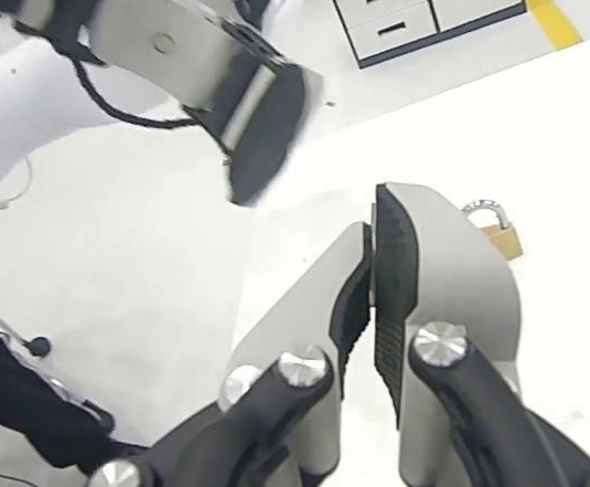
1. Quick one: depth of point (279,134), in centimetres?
roughly 23.1 centimetres
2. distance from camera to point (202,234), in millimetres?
roughly 1855 millimetres
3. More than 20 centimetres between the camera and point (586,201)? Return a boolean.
true
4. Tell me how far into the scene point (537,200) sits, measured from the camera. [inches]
roughly 16.7 inches
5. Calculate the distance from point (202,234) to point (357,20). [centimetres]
roughly 109.6 centimetres
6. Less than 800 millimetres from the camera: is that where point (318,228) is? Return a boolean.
true
